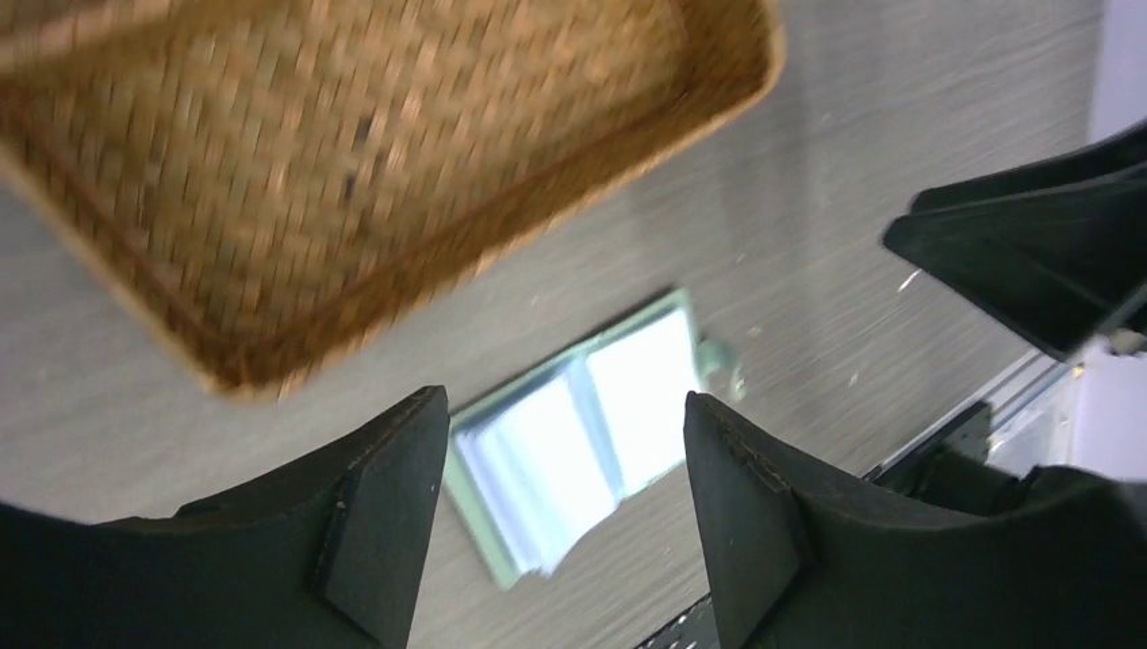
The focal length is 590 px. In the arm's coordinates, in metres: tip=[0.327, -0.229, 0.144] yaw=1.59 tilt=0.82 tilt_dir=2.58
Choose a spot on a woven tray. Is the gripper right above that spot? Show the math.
Woven tray: at (288, 156)
Spot straight below the gripper: (416, 315)
Gap right in the picture ≈ -0.046 m
Gap up in the picture ≈ 0.066 m
Picture right, in the arm's axes = (cos(yaw), sin(yaw)) = (cos(1.59), sin(1.59)) = (-0.019, 1.000)
Picture up, in the arm's axes = (-sin(yaw), cos(yaw)) = (-1.000, -0.019)
Move = gap right × picture right + gap up × picture up = -0.046 × (-0.019, 1.000) + 0.066 × (-1.000, -0.019) = (-0.065, -0.047) m
Goal = tip + move = (0.327, -0.229) + (-0.065, -0.047) = (0.262, -0.276) m
Distance to move = √((-0.065)² + (-0.047)²) = 0.080 m
Lined up (within 0.02 m)? 0.080 ≥ 0.02, so no
